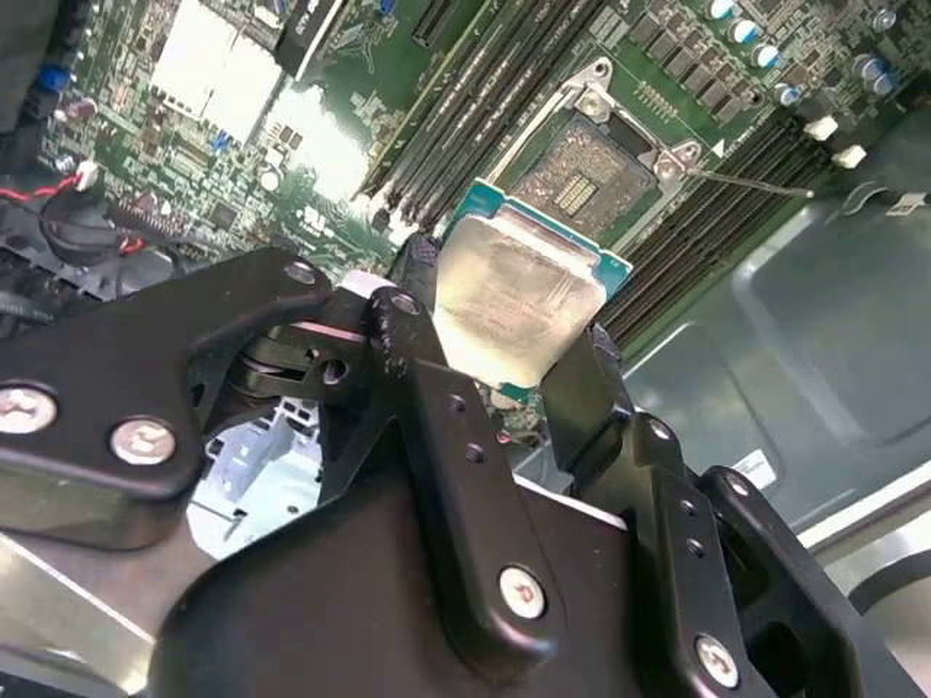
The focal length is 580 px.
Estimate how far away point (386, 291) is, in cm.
11.6
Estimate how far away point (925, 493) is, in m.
0.17
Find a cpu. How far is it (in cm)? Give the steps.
Location: (511, 297)
Opposite edges: (437, 254), (577, 335)
Size in the image = √((577 - 437)² + (335 - 254)²) = 162 px
Actual size ≈ 4.1 cm
Distance from the camera = focal length · actual size / size in the image = 580 · 4.1 / 162 = 14.7 cm
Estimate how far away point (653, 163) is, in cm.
26.1
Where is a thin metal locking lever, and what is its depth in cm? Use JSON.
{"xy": [745, 185], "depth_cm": 26.7}
